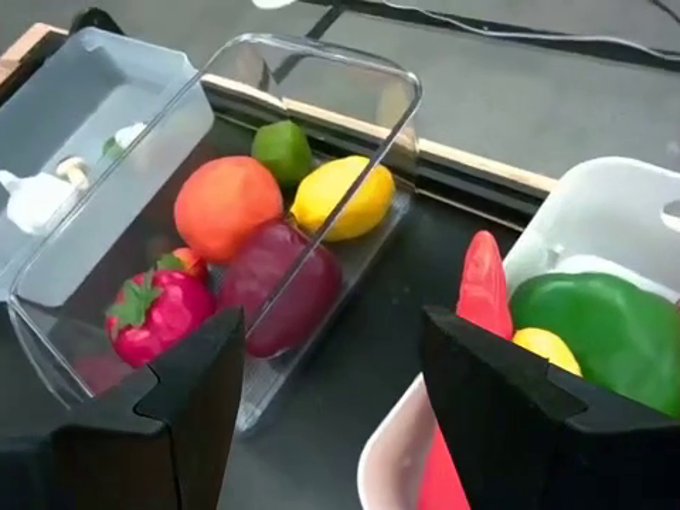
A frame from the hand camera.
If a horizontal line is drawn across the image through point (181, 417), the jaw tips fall above it.
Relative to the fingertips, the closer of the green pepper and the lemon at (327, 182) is the green pepper.
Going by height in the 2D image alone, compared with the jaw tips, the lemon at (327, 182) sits higher.
